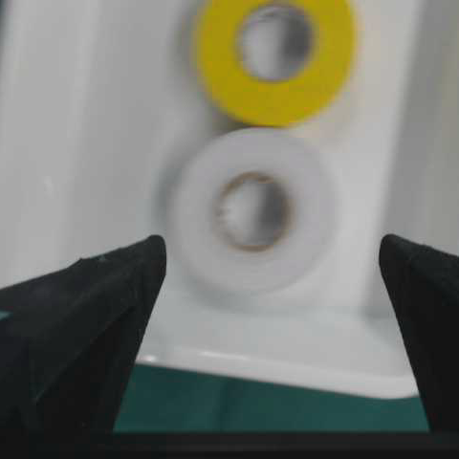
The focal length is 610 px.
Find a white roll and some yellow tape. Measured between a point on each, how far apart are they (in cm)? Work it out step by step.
White roll: at (240, 255), depth ≈ 27.9 cm
Yellow tape: at (255, 100), depth ≈ 27.6 cm
Difference across the image ≈ 7.1 cm
Depth difference = 27.9 − 27.6 = 0.3 cm
Straight-line distance = √(difference across the image² + depth difference²) = √(7.1² + 0.3²) = 7.1 cm
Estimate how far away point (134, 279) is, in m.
0.142
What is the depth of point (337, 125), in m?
0.294
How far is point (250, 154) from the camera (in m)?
0.278
